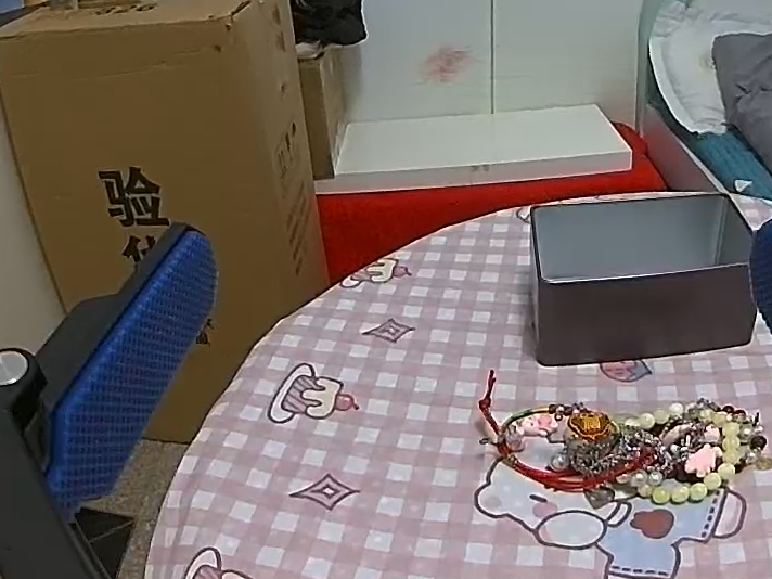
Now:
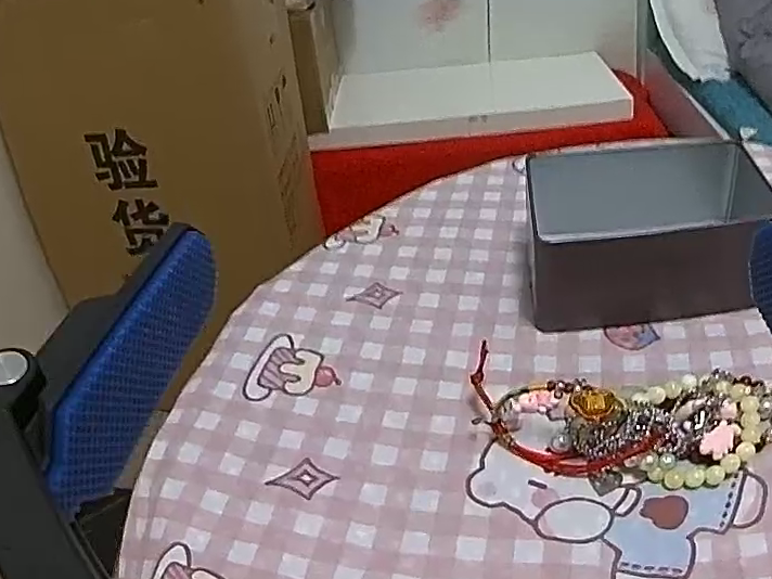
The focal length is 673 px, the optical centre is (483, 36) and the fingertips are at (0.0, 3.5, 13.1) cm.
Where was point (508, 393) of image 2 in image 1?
[512, 416]
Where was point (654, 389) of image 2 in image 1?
[644, 416]
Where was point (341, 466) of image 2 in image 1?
[360, 481]
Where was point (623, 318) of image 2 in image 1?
[618, 354]
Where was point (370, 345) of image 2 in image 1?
[385, 375]
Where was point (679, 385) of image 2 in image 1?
[667, 412]
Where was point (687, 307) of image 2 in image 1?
[677, 345]
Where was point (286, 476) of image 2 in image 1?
[310, 489]
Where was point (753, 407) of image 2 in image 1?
[734, 432]
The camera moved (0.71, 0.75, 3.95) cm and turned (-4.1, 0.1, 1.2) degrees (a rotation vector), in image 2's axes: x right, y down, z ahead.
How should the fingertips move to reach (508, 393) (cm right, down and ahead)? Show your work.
In image 1: (512, 416)
Lens distortion: too large to triangulate
Depth ≈ 26.8 cm
Right of the camera ≈ 1.1 cm
Down from the camera ≈ 15.9 cm
From the fingertips = (right, down, depth) − fingertips = (1.1, 15.9, 26.8) − (0.0, 3.5, 13.1) = (1.1, 12.4, 13.7) cm
If I closed now, would that point be between the fingertips? no
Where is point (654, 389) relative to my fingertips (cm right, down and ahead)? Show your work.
In image 1: (644, 416)
Lens distortion: too large to triangulate
Depth ≈ 28.5 cm
Right of the camera ≈ 8.2 cm
Down from the camera ≈ 17.1 cm
From the fingertips = (right, down, depth) − fingertips = (8.2, 17.1, 28.5) − (0.0, 3.5, 13.1) = (8.2, 13.6, 15.4) cm
If I closed now, would that point be between the fingertips? no
